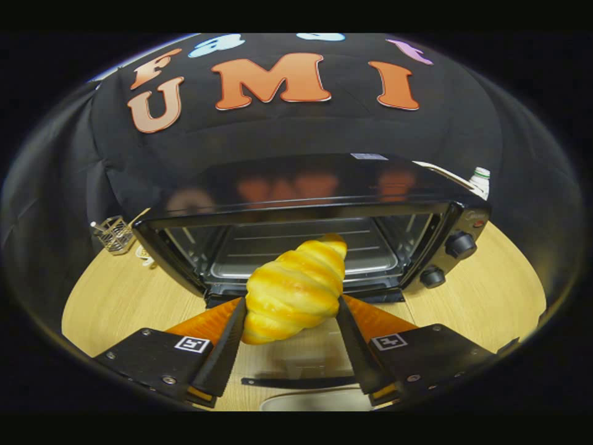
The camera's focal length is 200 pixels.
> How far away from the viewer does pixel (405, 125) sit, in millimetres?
Approximately 627 millimetres.
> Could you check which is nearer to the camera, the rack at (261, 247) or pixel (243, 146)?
That's the rack at (261, 247).
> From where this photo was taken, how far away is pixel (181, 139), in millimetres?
It's 707 millimetres away.
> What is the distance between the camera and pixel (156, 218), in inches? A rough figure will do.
Somewhere near 7 inches.
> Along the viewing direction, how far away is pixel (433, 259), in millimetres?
It's about 178 millimetres away.
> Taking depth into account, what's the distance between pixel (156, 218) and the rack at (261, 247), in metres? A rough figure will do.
Somewhere around 0.18 metres.
